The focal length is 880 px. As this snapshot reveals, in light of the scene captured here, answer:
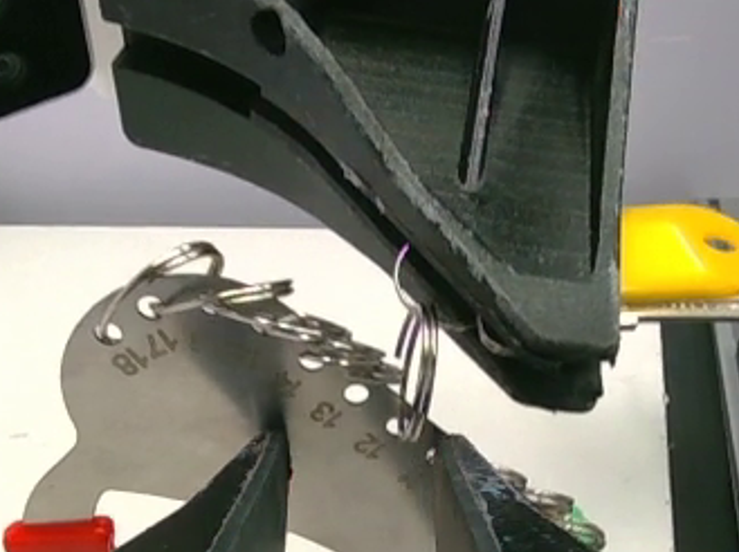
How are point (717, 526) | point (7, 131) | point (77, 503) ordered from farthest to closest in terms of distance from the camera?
point (7, 131) → point (717, 526) → point (77, 503)

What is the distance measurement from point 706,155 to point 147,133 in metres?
0.635

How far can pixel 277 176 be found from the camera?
0.178 m

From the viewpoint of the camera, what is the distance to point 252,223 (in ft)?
2.781

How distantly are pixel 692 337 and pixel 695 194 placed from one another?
0.205 m

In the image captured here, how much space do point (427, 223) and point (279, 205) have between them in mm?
701

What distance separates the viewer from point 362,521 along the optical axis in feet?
0.508

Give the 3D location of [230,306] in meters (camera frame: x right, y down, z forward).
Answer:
(-0.022, 0.005, 0.138)

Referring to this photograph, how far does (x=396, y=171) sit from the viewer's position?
0.142 m

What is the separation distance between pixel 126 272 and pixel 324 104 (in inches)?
24.40

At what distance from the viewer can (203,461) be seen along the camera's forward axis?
153 mm

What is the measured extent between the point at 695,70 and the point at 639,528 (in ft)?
1.310

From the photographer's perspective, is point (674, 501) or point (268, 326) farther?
point (674, 501)

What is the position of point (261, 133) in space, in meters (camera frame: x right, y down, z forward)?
(-0.021, -0.027, 0.175)

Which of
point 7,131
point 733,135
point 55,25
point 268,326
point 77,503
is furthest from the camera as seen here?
point 7,131

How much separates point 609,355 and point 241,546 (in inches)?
2.26

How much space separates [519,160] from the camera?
148mm

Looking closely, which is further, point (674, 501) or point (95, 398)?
point (674, 501)

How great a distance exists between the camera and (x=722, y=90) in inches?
27.87

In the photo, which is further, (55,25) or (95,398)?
(55,25)

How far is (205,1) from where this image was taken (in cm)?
16.3

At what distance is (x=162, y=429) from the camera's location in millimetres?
150

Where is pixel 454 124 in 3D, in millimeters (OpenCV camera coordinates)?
(15, -26, 154)
